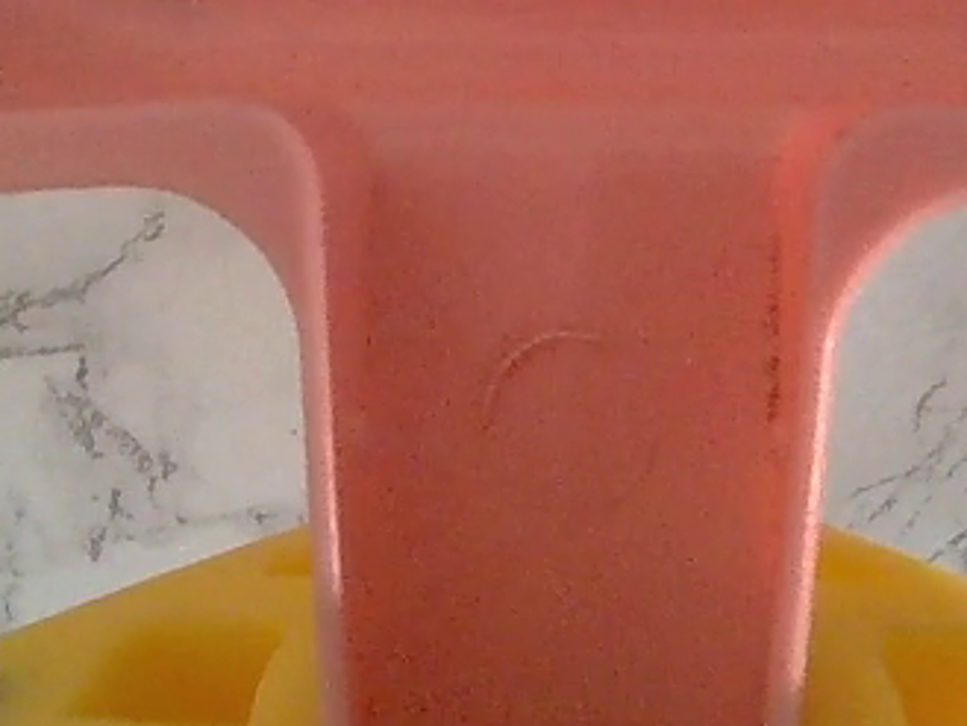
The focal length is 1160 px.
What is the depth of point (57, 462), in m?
0.141
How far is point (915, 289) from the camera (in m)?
0.127
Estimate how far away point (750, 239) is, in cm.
5.5
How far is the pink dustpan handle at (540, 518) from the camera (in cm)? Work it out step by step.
True size: about 2.5 cm
Endpoints: (318, 518), (812, 518)
Apparent size = 812 - 318 = 494 px
Distance = focal length * true size / apparent size = 1160 * 2.5 / 494 = 5.9 cm
